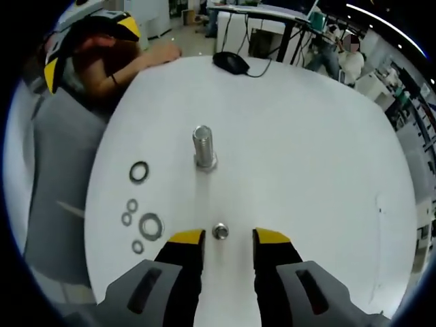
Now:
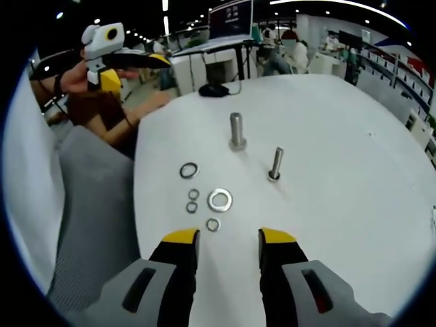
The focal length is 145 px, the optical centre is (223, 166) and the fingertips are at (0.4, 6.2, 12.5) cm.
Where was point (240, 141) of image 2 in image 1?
[203, 164]
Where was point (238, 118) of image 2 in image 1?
[205, 140]
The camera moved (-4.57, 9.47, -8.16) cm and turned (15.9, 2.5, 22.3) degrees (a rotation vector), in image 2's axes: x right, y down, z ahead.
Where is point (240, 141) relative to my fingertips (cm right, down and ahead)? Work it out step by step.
Match in image 1: (203, 164)
Lens distortion: small
Without the rotation = (203, 164) rotated by (-15.9, -2.5, -22.3) degrees = (204, 214)
Parallax in y = 214 - 141 = 73 px
Pixels from centre = 214 - 166 = 48 px
Depth = (focal length · move down - pixels from centre · move ahead) / parallax = (145 · 9.47 - 48 · (-8.16)) / 73 = (1373.15 - (-391.68)) / 73 = 1764.83 / 73 = 24.2 cm
Right of the camera = (x - centre x) · depth / focal length = (240 - 223) · 24.2 / 145 = 2.8 cm
Down from the camera = (y - centre y) · depth / focal length = (141 - 166) · 24.2 / 145 = -4.2 cm
From the fingertips = (right, down, depth) - fingertips = (2.8, -4.2, 24.2) - (0.4, 6.2, 12.5) = (2.4, -10.4, 11.7) cm
Would closing now pinch that exact spot? no
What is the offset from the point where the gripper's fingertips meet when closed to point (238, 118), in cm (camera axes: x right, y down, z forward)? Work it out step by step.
Match in image 1: (205, 140)
Lens distortion: small
Without the rotation = (205, 140) rotated by (-15.9, -2.5, -22.3) degrees = (198, 190)
Parallax in y = 190 - 118 = 72 px
Pixels from centre = 190 - 166 = 24 px
Depth = (focal length · move down - pixels from centre · move ahead) / parallax = (145 · 9.47 - 24 · (-8.16)) / 72 = (1373.15 - (-195.84)) / 72 = 1568.99 / 72 = 21.8 cm
Right of the camera ≈ 2.4 cm
Down from the camera ≈ -7.6 cm
From the fingertips = (right, down, depth) - fingertips = (2.4, -7.6, 21.8) - (0.4, 6.2, 12.5) = (2.0, -13.8, 9.3) cm
Would closing now pinch that exact spot? no
